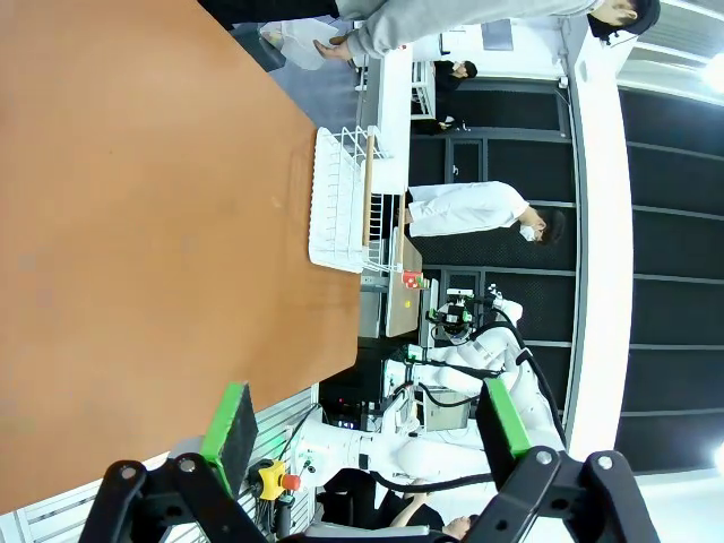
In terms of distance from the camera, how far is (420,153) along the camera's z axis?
5433 mm

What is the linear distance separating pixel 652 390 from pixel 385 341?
147.05 inches

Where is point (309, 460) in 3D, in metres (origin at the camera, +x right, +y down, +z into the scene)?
(-0.142, 0.503, 1.046)

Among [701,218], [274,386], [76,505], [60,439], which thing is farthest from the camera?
[701,218]

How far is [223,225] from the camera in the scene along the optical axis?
1.861ft

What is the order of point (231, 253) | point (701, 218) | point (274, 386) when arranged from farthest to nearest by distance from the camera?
point (701, 218), point (274, 386), point (231, 253)

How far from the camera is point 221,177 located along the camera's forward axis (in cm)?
55.2

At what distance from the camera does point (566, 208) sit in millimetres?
4593

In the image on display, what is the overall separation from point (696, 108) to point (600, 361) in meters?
3.575

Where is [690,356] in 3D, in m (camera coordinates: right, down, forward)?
(3.946, 0.949, 3.728)

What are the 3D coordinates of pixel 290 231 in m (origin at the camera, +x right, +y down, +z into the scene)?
(-0.138, -0.090, 0.785)

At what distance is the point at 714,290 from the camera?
3641mm

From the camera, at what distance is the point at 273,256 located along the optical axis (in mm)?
721

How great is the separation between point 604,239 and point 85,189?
4.929 m

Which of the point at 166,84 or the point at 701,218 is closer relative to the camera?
the point at 166,84

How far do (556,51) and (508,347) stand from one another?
4760 millimetres

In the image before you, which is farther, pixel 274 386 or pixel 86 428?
pixel 274 386

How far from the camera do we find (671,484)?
350.9cm

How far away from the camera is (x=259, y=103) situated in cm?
63.6

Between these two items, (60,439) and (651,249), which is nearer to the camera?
(60,439)

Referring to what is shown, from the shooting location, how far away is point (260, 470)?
0.817 m

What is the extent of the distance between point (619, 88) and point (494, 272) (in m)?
2.915

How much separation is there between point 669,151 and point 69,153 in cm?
560.2
